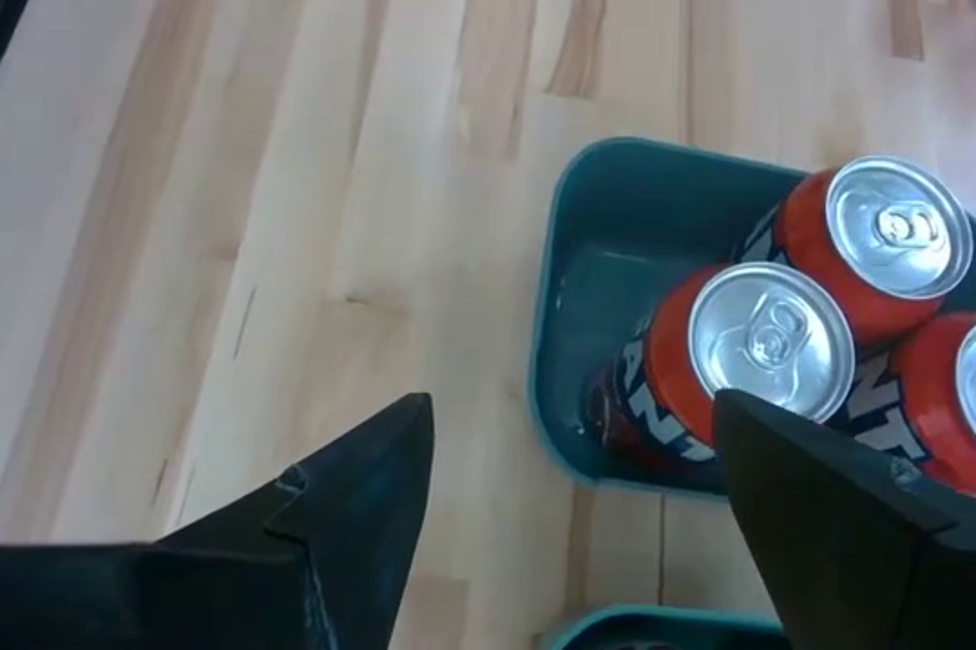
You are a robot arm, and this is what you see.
How far is it, along the gripper's heading, from the fingertips to the dark tray at (582,363)?
A: 60.6 centimeters
B: 26.3 centimeters
C: 17.3 centimeters
D: 39.9 centimeters
C
